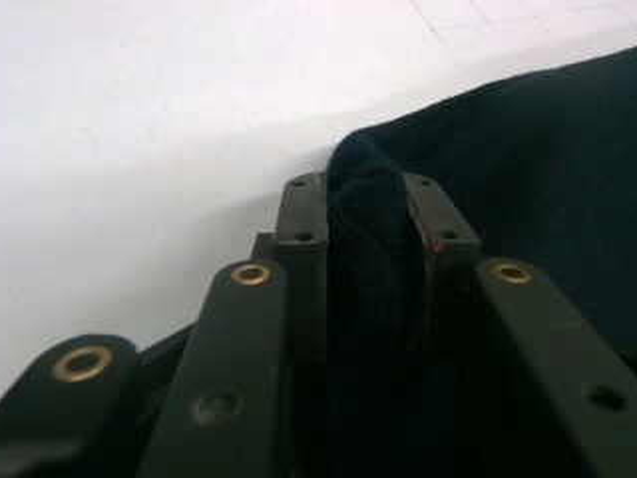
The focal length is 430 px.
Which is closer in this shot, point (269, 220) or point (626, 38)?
point (269, 220)

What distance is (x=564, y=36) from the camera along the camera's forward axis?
0.187 m

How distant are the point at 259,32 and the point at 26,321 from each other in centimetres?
10.7

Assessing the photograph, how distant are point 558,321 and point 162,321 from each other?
7.6 cm

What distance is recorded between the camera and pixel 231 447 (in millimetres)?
46

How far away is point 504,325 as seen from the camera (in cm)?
6.0

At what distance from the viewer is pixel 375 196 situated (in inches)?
3.70

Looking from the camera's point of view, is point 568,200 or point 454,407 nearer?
point 454,407

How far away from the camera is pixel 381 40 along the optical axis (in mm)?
155

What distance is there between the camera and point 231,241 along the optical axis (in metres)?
0.106

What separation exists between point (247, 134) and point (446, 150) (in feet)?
0.186

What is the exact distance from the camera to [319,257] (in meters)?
0.079

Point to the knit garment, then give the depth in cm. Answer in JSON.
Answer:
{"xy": [612, 168], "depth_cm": 13.6}

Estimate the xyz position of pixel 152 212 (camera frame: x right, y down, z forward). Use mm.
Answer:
(-40, -6, 105)

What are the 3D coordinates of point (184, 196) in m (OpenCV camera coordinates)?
(-0.033, -0.011, 0.108)

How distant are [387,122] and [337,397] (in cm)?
8.1

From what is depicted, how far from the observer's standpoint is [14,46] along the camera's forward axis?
117 millimetres

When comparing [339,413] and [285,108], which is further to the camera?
[285,108]
